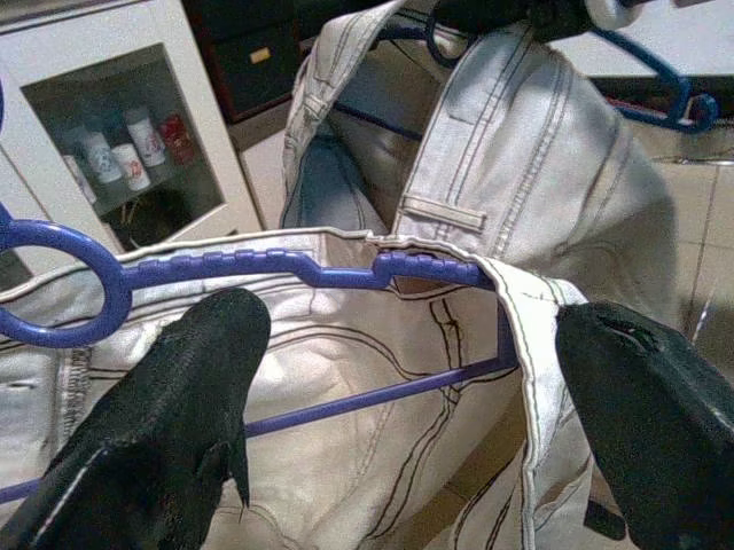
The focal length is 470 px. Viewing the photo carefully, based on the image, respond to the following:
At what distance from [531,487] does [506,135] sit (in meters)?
0.218

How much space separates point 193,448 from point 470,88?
275 mm

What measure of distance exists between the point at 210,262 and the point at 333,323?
0.091 metres

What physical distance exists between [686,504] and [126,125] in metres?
0.996

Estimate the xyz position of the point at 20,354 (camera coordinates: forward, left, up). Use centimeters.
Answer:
(15.3, 11.6, -2.7)

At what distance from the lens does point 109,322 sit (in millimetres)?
133

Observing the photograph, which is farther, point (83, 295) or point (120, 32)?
point (120, 32)

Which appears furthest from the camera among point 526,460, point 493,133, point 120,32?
point 120,32

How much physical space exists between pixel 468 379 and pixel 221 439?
0.347 feet

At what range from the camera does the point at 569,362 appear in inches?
3.65

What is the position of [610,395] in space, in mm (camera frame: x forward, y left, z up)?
(80, -41, -21)

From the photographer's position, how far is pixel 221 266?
133 millimetres

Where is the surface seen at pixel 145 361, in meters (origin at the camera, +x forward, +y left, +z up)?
(0.071, 0.035, -0.013)

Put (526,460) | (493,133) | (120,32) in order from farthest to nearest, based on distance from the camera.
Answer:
(120,32), (493,133), (526,460)

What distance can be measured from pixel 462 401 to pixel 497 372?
0.022 metres

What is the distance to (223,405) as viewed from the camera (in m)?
0.078

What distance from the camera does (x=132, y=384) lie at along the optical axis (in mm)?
65

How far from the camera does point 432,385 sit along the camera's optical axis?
164 mm

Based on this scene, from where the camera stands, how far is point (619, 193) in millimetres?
298

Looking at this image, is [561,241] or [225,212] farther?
[225,212]

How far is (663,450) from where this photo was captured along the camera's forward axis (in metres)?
0.067

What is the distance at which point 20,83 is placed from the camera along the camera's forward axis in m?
0.641

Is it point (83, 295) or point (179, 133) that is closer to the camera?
point (83, 295)
